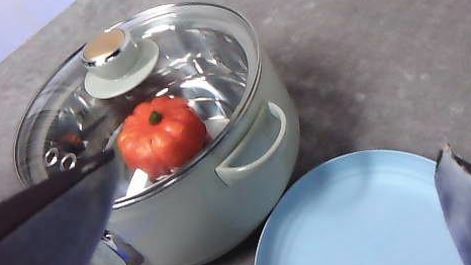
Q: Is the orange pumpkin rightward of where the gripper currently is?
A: No
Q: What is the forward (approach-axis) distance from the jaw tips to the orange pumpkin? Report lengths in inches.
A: ~9.9 in
